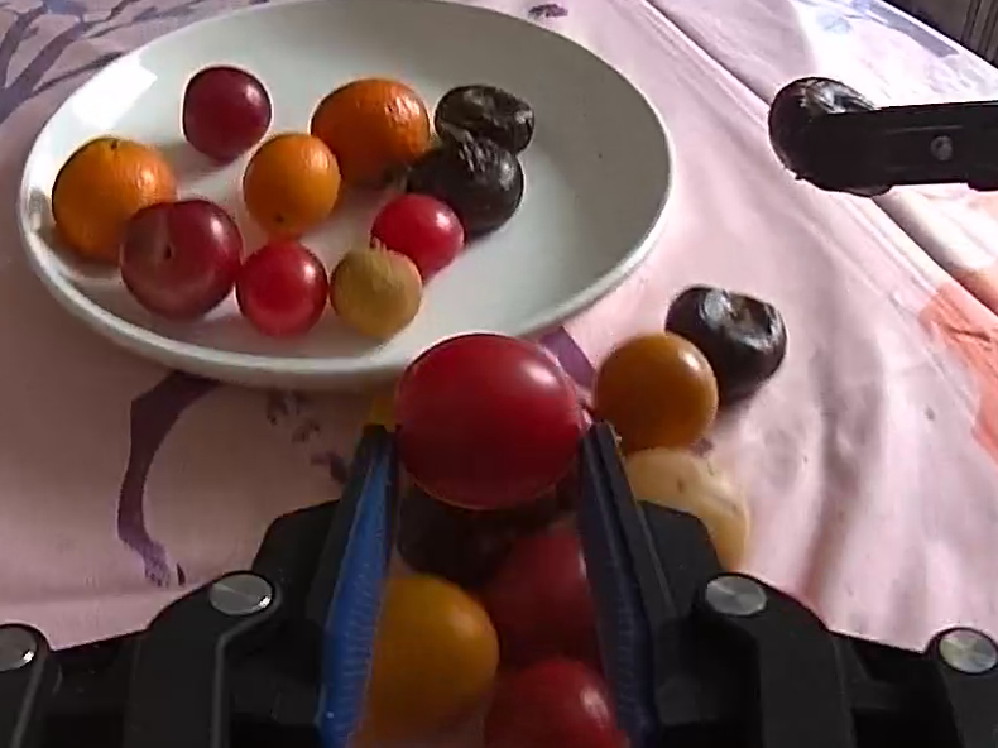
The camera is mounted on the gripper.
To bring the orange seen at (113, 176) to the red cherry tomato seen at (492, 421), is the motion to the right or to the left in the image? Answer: right
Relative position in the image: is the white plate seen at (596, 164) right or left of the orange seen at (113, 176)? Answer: right
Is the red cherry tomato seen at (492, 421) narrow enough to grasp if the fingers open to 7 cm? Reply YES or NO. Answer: YES
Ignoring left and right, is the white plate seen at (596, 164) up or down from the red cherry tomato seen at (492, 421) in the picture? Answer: up
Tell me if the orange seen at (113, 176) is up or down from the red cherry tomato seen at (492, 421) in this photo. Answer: up
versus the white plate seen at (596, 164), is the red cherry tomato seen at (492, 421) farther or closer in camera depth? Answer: closer
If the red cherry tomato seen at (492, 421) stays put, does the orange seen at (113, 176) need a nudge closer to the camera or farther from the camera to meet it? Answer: closer
